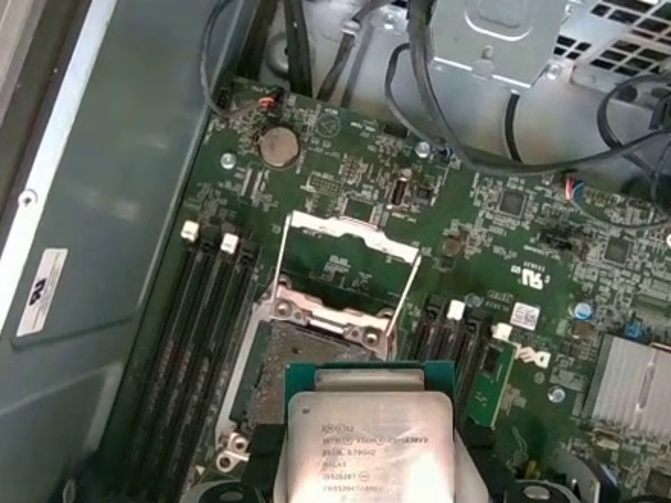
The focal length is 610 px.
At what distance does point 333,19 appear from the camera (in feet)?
1.085

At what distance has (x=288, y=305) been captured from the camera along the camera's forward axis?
0.304 m

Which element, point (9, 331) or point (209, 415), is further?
point (209, 415)

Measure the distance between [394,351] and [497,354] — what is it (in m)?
0.051

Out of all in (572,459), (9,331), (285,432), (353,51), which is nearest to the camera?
(285,432)

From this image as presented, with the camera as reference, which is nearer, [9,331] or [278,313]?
[9,331]

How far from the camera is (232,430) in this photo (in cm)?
30.8

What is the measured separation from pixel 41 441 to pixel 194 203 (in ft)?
0.422

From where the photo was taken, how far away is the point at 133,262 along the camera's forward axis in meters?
0.280

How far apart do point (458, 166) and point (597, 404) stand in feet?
0.442

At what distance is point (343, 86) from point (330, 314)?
0.125 meters

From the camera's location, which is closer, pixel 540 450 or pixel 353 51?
pixel 540 450

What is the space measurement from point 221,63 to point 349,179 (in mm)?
89

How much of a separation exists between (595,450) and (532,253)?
10.3cm

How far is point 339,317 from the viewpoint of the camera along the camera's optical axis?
0.989ft

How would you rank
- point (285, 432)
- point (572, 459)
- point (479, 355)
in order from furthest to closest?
point (479, 355) > point (572, 459) > point (285, 432)

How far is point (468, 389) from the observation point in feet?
0.994

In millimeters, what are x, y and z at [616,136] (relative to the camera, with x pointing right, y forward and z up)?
(152, 322, 62)

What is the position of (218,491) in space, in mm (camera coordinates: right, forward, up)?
(-21, 113, -44)

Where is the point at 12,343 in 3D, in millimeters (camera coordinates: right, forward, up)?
(-104, 196, -30)

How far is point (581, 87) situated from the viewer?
32.4 centimetres

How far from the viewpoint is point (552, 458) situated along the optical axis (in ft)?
1.008

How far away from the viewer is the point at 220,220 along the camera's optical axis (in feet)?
1.025
